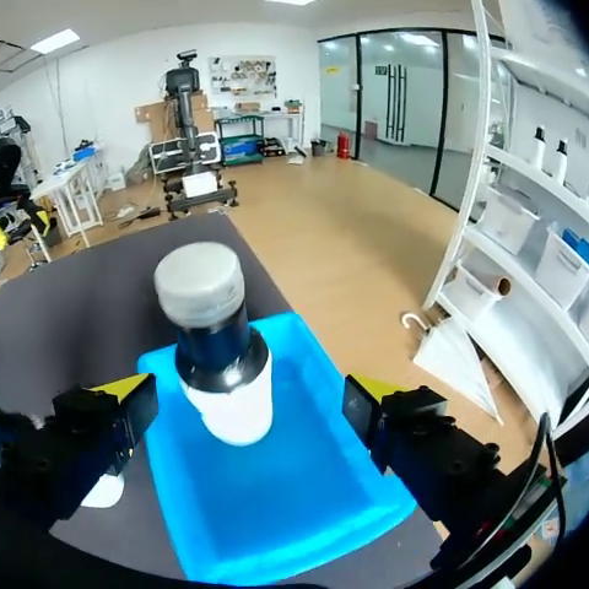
Determine the physical width of the pale round cap at [198, 279]. Round it. Tell me briefly. Maybe 4 cm.
